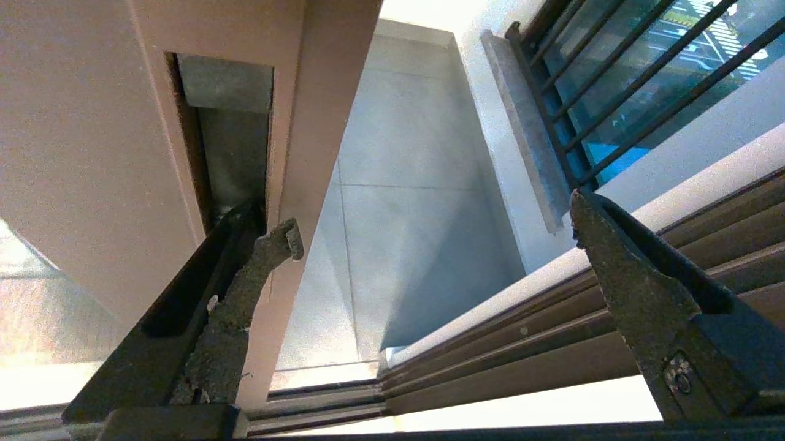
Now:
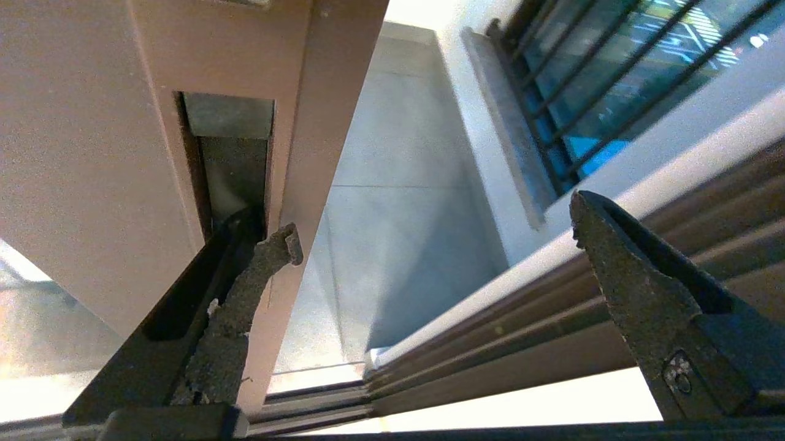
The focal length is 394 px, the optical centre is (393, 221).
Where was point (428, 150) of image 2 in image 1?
[445, 152]
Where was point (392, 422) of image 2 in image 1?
[406, 421]
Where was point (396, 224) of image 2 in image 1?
[412, 225]
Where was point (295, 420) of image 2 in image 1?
[306, 416]
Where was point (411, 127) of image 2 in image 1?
[428, 129]
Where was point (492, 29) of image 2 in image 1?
[511, 32]
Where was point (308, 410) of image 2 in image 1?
[322, 406]
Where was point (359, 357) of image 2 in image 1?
[373, 356]
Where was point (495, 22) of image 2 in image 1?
[516, 25]
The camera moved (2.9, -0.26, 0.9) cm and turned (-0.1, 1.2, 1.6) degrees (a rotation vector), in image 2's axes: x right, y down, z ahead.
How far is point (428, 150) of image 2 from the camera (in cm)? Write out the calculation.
Match in image 1: (445, 152)
Lens distortion: small
Corrected for the turn = (445, 152) rotated by (0.1, -1.2, -1.6) degrees = (435, 150)
Shift in x = 435 − 428 = 7 px, too small to triangulate
Depth by eye ≈ 182.5 cm
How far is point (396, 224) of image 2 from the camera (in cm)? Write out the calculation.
Match in image 1: (412, 225)
Lens distortion: small
Corrected for the turn = (412, 225) rotated by (0.1, -1.2, -1.6) degrees = (404, 224)
Shift in x = 404 − 396 = 8 px, too small to triangulate
Depth by eye ≈ 157.2 cm
